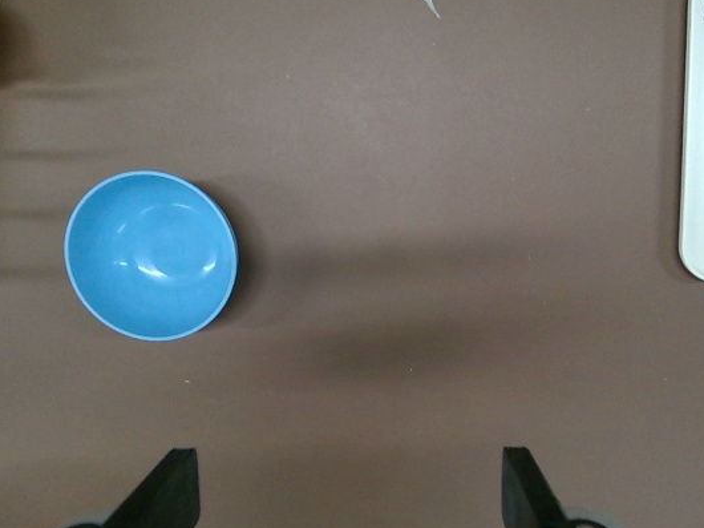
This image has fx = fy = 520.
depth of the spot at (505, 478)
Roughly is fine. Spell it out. Fourteen centimetres.
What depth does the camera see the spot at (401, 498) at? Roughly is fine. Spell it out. Forty-nine centimetres.
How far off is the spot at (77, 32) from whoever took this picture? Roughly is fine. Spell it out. Forty-three centimetres.
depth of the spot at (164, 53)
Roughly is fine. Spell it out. Forty-three centimetres.
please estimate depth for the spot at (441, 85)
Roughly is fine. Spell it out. Forty-two centimetres.
